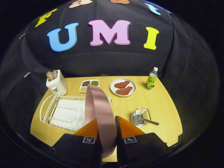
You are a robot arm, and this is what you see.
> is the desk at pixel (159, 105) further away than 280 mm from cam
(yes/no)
Yes.
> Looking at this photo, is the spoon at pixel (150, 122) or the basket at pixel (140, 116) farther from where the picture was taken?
basket
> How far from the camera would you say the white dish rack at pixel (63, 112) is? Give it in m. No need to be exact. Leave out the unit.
0.39
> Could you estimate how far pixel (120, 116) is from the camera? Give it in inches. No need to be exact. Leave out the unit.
16
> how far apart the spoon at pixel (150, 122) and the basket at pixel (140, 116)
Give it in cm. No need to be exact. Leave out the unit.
11
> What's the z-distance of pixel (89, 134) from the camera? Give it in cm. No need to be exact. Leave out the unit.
7
